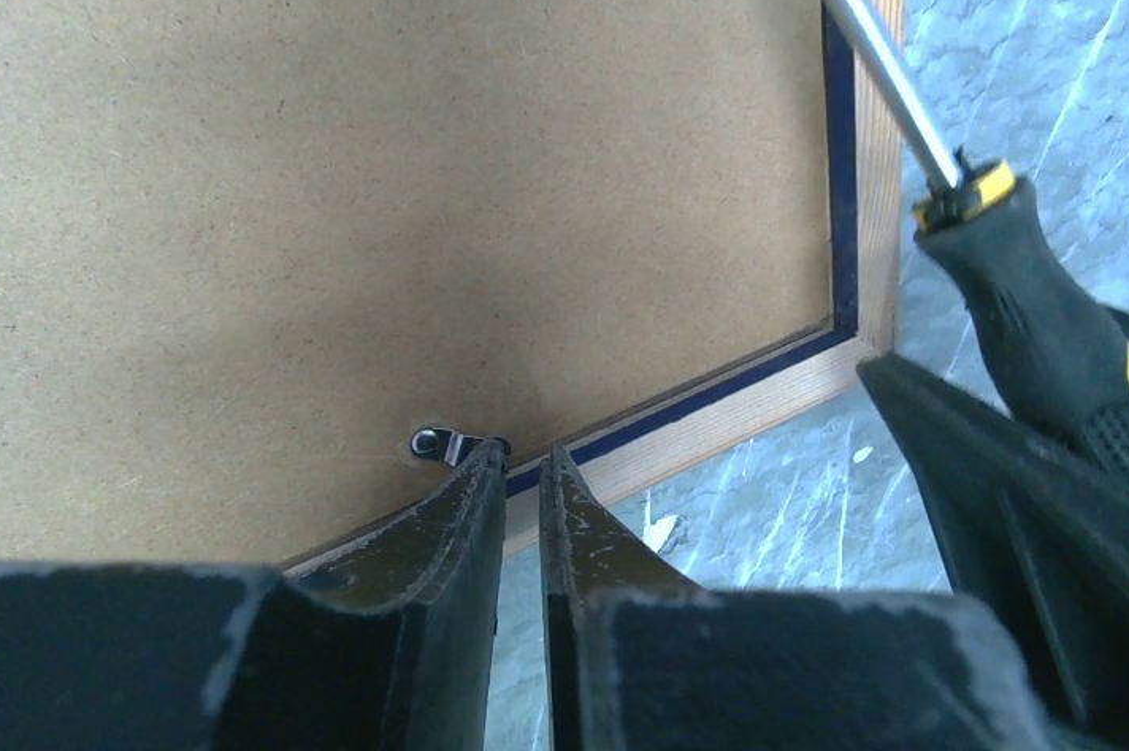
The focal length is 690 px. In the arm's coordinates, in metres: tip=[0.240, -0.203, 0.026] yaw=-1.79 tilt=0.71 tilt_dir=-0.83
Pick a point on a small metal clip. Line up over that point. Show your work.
Small metal clip: pixel (435, 446)
Going straight down, the gripper lands at: (506, 440)
Offset right in the picture ≈ -0.017 m
Offset up in the picture ≈ 0.001 m
Picture right, in the arm's axes = (cos(yaw), sin(yaw)) = (cos(-1.79), sin(-1.79)) = (-0.217, -0.976)
Picture up, in the arm's axes = (-sin(yaw), cos(yaw)) = (0.976, -0.217)
Move = offset right × picture right + offset up × picture up = -0.017 × (-0.217, -0.976) + 0.001 × (0.976, -0.217) = (0.005, 0.016) m
Target = tip + move = (0.240, -0.203) + (0.005, 0.016) = (0.245, -0.187) m
Length of the move = √(0.005² + 0.016²) = 0.017 m
Lined up to begin with (within 0.02 m)? 0.017 < 0.02, so yes
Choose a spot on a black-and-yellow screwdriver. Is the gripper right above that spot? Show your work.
Black-and-yellow screwdriver: pixel (1039, 331)
Going straight down, the gripper lands at: (506, 440)
Offset right in the picture ≈ 0.078 m
Offset up in the picture ≈ 0.033 m
Picture right, in the arm's axes = (cos(yaw), sin(yaw)) = (cos(-1.79), sin(-1.79)) = (-0.217, -0.976)
Picture up, in the arm's axes = (-sin(yaw), cos(yaw)) = (0.976, -0.217)
Move = offset right × picture right + offset up × picture up = 0.078 × (-0.217, -0.976) + 0.033 × (0.976, -0.217) = (0.015, -0.083) m
Target = tip + move = (0.240, -0.203) + (0.015, -0.083) = (0.255, -0.286) m
Length of the move = √(0.015² + (-0.083)²) = 0.084 m
Lined up (within 0.02 m)? 0.084 ≥ 0.02, so no
